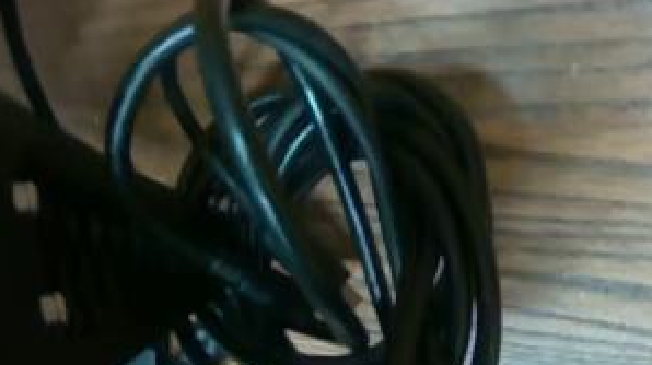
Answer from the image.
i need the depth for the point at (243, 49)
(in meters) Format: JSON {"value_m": 0.195}
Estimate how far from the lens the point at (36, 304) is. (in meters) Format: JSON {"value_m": 0.127}
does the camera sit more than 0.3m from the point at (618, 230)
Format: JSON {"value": false}
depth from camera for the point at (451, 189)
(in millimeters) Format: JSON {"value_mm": 148}
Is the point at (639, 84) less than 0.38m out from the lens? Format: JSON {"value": true}
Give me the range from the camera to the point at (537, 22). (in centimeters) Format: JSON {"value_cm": 16.5}
